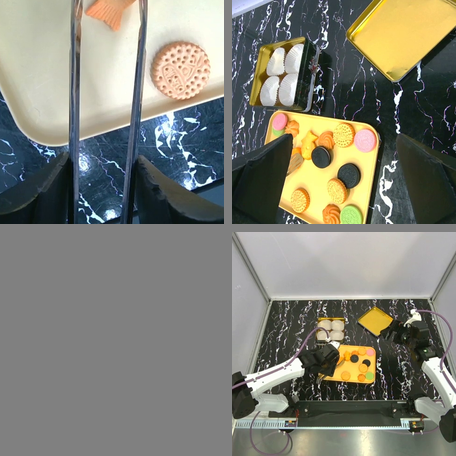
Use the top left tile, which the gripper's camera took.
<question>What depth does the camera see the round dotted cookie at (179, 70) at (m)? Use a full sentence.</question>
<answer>Seen from the camera, the round dotted cookie at (179, 70) lies at a depth of 0.210 meters.</answer>
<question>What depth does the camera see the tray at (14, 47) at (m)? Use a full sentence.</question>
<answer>Seen from the camera, the tray at (14, 47) lies at a depth of 0.208 meters.</answer>
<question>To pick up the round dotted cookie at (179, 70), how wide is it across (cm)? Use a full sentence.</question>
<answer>The true width of the round dotted cookie at (179, 70) is 4.9 centimeters.</answer>
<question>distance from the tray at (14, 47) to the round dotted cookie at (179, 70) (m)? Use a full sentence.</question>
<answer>The round dotted cookie at (179, 70) lies at a distance from the tray at (14, 47) of about 0.138 meters.</answer>
